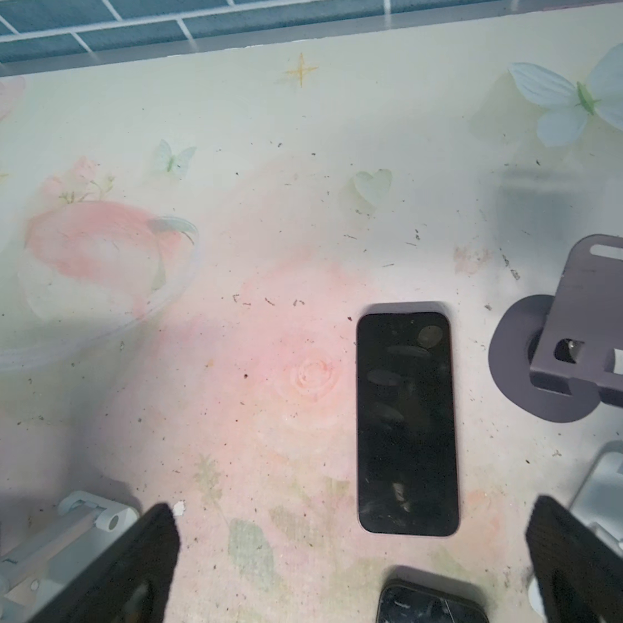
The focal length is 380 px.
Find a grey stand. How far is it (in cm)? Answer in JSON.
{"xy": [611, 315], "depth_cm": 20.1}
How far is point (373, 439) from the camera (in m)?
0.274
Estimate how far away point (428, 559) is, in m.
0.260
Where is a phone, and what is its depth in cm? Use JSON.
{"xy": [406, 429], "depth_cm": 27.2}
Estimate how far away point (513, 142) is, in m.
0.319
